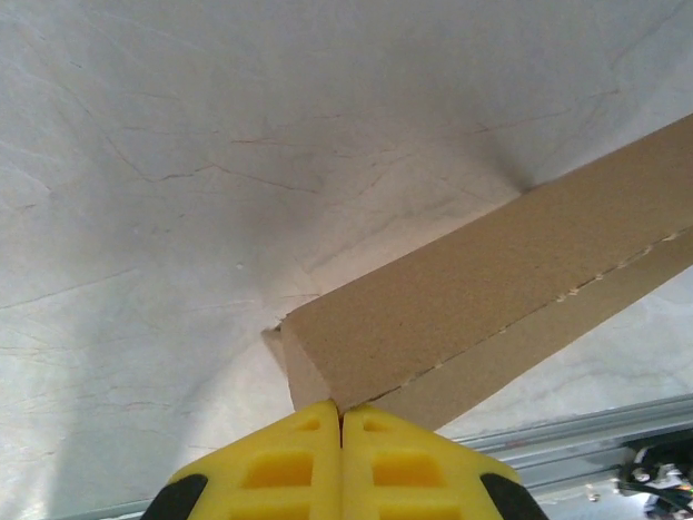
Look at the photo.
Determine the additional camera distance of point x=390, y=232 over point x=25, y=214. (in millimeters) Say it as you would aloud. Sixty-two millimetres.
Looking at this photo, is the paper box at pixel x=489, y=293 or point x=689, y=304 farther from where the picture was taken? Point x=689, y=304.
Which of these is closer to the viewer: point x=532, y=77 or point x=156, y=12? Point x=156, y=12.
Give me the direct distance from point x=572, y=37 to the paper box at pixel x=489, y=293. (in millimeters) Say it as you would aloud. Two hundred twenty-four millimetres.
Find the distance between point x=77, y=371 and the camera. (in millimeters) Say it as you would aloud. Two hundred fifty-seven millimetres.
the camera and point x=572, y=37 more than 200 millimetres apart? Yes.
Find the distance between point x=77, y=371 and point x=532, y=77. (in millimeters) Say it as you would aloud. Three hundred twenty-eight millimetres.
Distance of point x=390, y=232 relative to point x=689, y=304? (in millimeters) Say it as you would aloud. Three hundred two millimetres.
